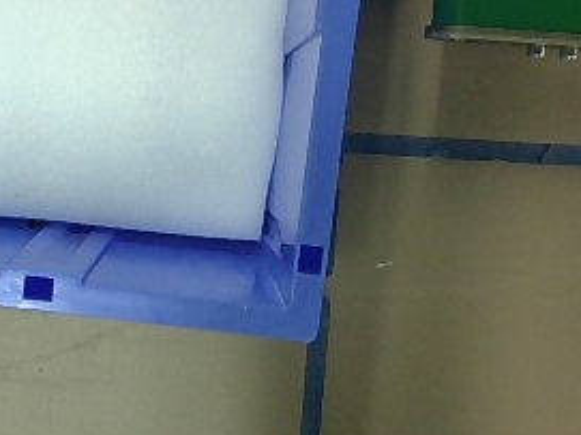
Relative to the camera, the point at (333, 148) sits at a depth of 359 mm.
In camera coordinates, the point at (67, 172) has a depth of 451 mm.
Comparing how far the point at (146, 88) and the point at (273, 290) are from the camera, the farther is the point at (146, 88).
Looking through the camera, the point at (363, 358) is about 506 mm away.
The camera sees the point at (80, 412) at a depth of 497 mm.
The distance between the lens and the point at (470, 43) is 491 mm.
Measured point to point, the point at (333, 148) and the point at (363, 358) are 177 mm apart.
